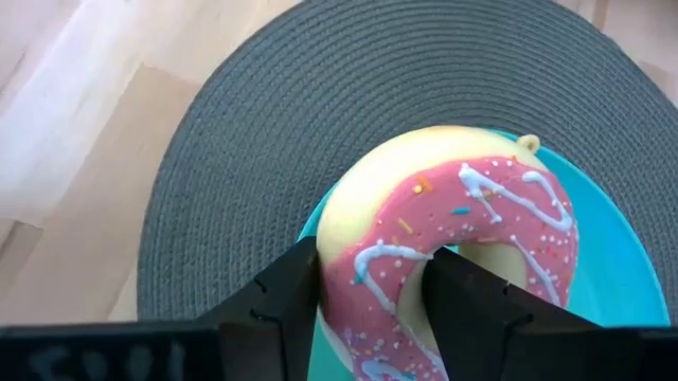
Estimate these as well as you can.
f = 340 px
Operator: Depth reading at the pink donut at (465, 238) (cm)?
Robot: Looks like 8.9 centimetres.
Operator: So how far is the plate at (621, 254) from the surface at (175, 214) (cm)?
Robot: approx 24.0 centimetres
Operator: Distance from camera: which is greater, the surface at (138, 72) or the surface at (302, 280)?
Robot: The surface at (138, 72) sits farther back.
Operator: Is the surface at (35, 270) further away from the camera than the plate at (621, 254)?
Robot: no
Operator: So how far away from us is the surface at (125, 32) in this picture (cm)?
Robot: 18.5 centimetres, roughly.
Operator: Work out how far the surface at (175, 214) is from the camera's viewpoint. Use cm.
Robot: 16.9 centimetres, roughly.
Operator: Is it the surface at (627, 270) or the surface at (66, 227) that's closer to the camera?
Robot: Pretty sure it's the surface at (66, 227).
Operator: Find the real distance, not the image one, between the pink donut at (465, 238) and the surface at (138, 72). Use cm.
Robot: 18.5 centimetres or so.
